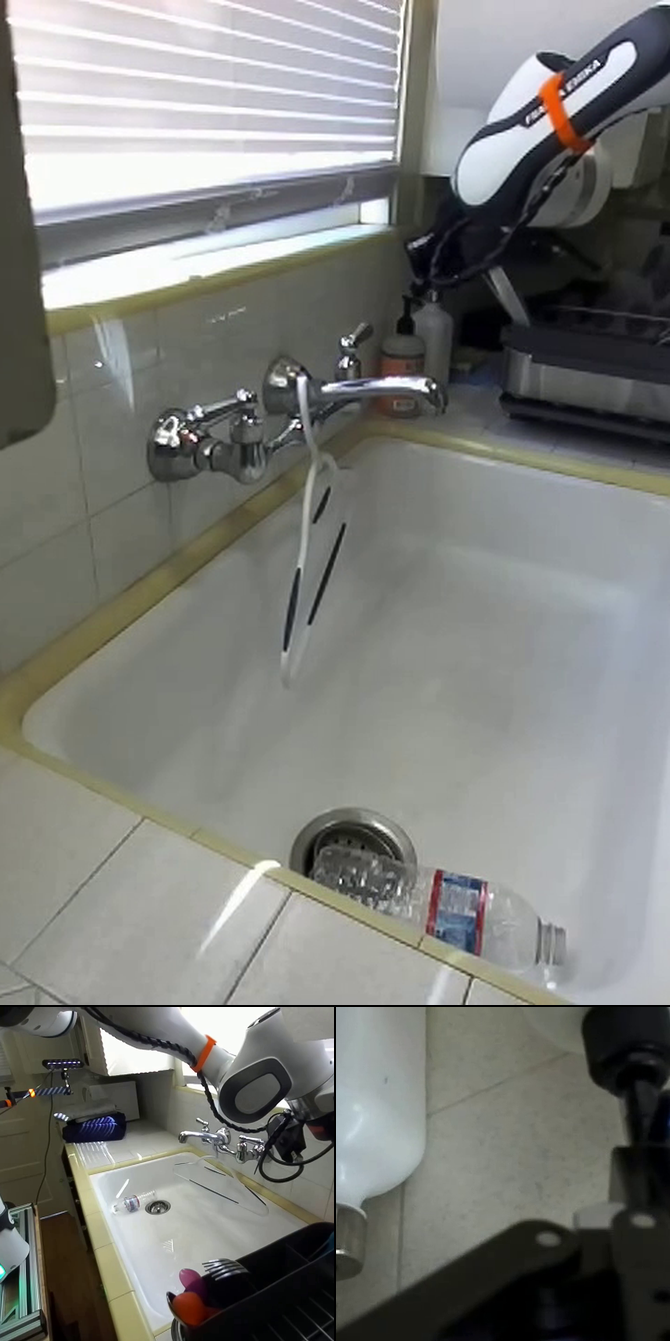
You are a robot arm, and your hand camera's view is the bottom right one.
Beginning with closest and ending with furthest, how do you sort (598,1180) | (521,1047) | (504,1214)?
(598,1180)
(504,1214)
(521,1047)

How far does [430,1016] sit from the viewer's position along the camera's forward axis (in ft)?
1.106

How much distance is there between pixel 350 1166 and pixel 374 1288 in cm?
5.9

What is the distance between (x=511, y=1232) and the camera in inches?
4.85

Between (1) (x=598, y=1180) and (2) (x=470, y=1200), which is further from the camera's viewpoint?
(2) (x=470, y=1200)

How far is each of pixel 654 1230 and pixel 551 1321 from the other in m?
0.025

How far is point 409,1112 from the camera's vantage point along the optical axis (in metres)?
0.281

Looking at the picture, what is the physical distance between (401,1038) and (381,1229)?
0.084 m

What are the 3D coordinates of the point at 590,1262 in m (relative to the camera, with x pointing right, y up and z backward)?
(0.016, -0.016, -0.125)

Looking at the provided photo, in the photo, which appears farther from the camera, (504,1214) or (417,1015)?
(417,1015)

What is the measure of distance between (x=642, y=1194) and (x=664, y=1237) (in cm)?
2.1

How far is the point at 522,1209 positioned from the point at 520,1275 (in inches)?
5.93

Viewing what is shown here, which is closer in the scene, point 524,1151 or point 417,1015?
point 524,1151

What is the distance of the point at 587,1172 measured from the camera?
0.249 m

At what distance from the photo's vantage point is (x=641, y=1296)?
0.322ft

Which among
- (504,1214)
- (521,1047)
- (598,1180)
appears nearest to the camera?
(598,1180)

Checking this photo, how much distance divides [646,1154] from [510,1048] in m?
0.149

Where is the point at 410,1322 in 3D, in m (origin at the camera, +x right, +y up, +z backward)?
(-0.013, -0.021, -0.099)

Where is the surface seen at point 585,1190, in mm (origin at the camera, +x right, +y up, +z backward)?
(30, -6, -247)

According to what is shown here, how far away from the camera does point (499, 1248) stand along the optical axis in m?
0.118

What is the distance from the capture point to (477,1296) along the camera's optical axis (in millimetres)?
105

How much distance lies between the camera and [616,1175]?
15.5cm

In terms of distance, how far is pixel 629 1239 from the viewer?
0.122 metres
